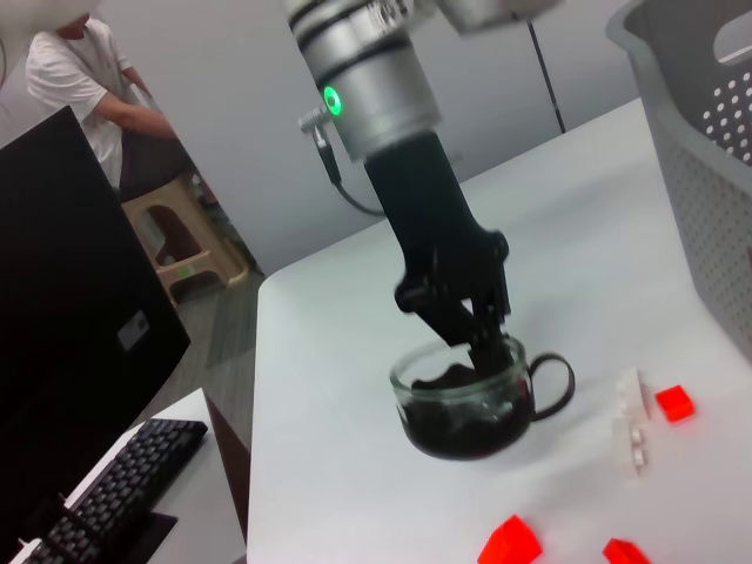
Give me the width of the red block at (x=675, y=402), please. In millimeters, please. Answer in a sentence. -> The breadth of the red block at (x=675, y=402) is about 15 millimeters.
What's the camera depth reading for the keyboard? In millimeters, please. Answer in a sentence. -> Along the camera's viewing axis, the keyboard is 906 millimeters out.
